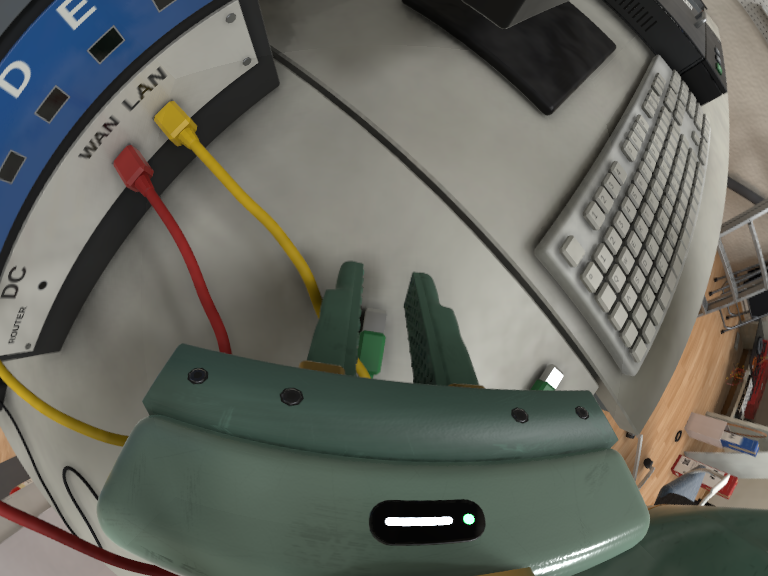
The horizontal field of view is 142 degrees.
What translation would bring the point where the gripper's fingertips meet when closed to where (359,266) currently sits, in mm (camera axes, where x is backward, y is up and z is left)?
(11, 8, 12)

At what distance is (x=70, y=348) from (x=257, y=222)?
19.6 centimetres

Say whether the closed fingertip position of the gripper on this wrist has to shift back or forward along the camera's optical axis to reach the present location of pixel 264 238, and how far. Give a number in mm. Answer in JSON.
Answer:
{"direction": "forward", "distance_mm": 24}

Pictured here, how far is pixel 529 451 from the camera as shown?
2.10 inches

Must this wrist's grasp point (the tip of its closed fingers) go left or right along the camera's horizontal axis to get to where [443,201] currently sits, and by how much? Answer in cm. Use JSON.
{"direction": "right", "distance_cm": 3.8}

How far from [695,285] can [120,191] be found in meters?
0.521

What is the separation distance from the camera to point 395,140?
189 mm

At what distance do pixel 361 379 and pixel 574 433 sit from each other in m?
0.053

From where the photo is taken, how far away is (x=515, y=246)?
19.5 cm

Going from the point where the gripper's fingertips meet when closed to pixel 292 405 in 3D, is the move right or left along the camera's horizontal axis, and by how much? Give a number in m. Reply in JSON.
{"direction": "left", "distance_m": 0.018}

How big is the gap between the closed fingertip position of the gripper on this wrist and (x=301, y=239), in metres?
0.063

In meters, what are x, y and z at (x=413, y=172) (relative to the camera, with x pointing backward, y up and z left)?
(-0.191, 0.075, -0.019)

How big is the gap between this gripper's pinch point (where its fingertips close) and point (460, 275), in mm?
61

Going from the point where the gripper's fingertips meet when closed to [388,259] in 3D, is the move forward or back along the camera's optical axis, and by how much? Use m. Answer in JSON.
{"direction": "forward", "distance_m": 0.032}

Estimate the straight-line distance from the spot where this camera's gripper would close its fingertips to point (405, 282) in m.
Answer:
0.035

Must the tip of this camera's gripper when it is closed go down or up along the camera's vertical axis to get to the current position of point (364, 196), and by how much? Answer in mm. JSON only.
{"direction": "up", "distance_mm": 55}

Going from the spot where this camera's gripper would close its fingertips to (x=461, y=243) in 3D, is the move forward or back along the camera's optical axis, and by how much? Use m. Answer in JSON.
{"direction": "forward", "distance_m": 0.038}

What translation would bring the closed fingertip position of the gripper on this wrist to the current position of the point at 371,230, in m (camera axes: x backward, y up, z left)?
(-0.032, 0.033, 0.008)

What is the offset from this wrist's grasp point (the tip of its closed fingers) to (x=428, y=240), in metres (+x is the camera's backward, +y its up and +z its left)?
(-0.035, 0.028, -0.027)

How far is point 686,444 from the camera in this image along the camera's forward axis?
1259 mm
